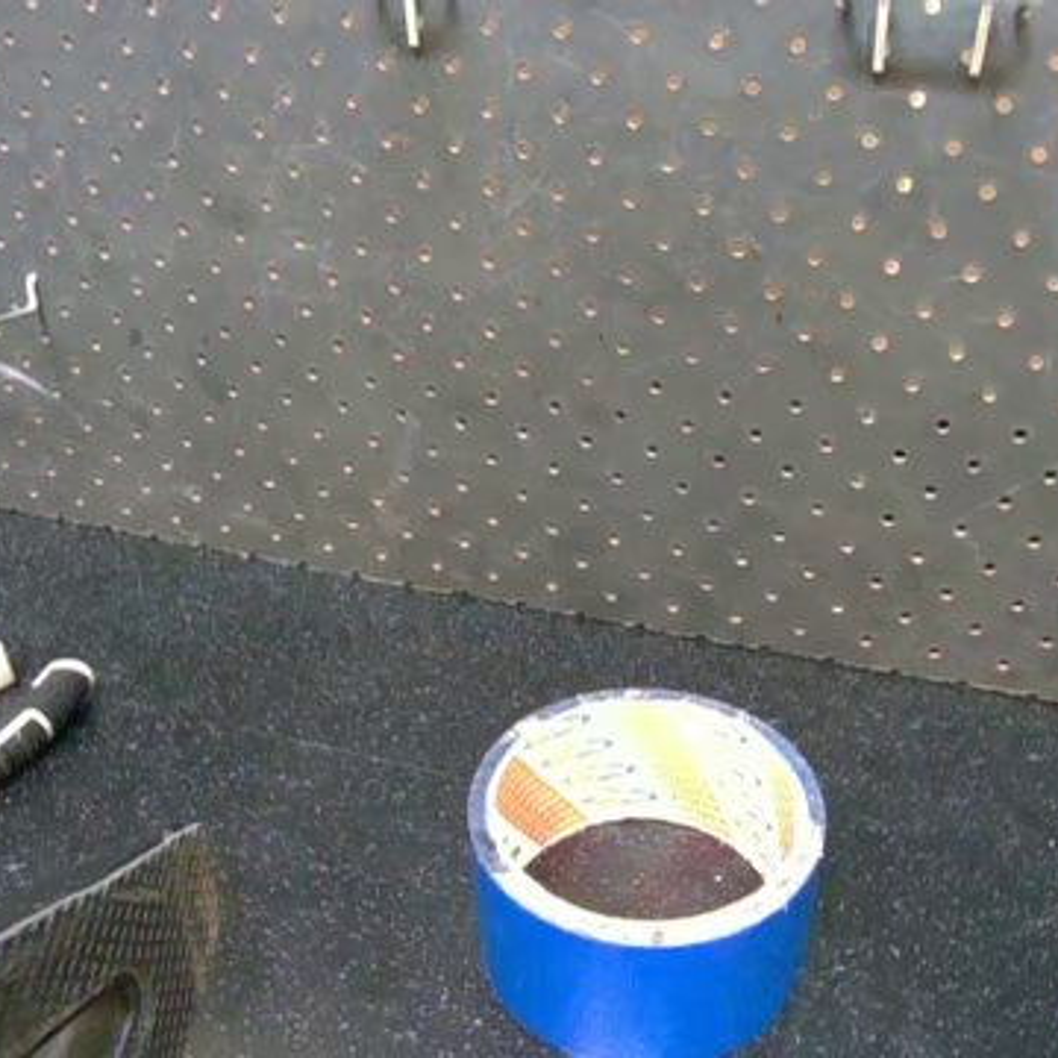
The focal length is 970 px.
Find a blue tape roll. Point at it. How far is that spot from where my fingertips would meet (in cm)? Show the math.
Where the fingertips would meet: at (664, 834), depth ≈ 9.9 cm
Blue tape roll: at (624, 985), depth ≈ 22.1 cm
Ahead = object depth - fingertip depth = 22.1 - 9.9 = 12.2 cm
Right of the fingertips ≈ -0.9 cm
Down from the fingertips ≈ 7.3 cm
Distance = √(ahead² + right² + down²) = √(12.2² + (-0.9)² + 7.3²) = 14.2 cm
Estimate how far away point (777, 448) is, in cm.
35.4
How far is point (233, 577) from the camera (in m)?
0.42
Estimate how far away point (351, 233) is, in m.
0.36
